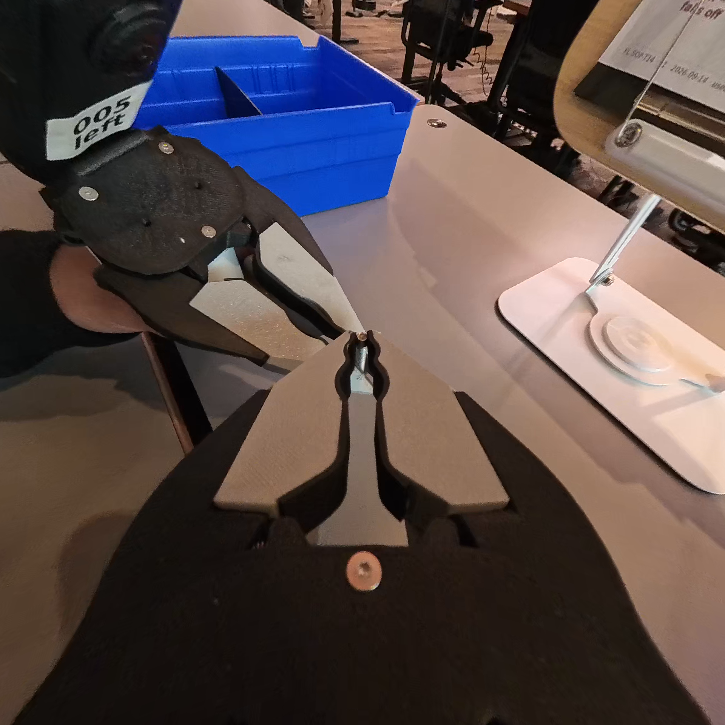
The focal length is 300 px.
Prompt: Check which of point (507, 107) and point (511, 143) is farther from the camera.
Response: Point (511, 143) is further.

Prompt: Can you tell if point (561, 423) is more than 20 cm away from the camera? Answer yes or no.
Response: Yes.

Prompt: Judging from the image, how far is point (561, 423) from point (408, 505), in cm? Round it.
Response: approx 23 cm

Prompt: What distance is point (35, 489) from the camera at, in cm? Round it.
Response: Point (35, 489) sits about 18 cm away.

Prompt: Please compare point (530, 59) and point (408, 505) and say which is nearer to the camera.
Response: Point (408, 505) is nearer.

